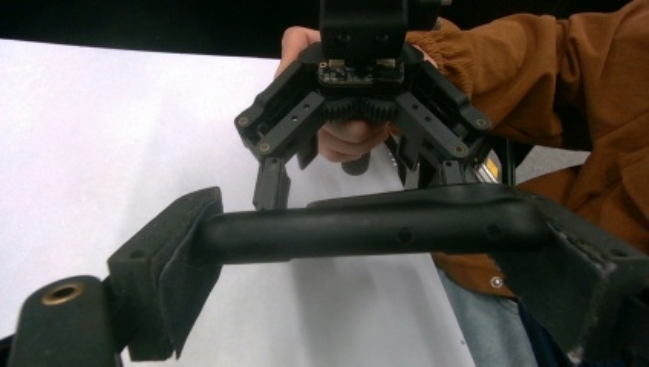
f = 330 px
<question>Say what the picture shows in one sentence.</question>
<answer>It shows a dark bar between two black jaws, with a hand-held black mechanical gripper behind it above a white surface.</answer>
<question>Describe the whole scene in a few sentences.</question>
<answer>A black mechanical gripper with geared, jointed arms is held over a plain white surface by a person in a brown jacket. In the foreground, a dark cylindrical bar spans the gap between two black jaws. The background at the top is dark, and a patch of grey floor shows on the right.</answer>
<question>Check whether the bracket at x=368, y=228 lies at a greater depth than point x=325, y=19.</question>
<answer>No.</answer>
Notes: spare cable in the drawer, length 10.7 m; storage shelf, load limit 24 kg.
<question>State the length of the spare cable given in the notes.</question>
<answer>10.7 m</answer>
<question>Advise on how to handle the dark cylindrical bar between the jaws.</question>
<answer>Grip it firmly around the middle and keep it level so it doesn't slip.</answer>
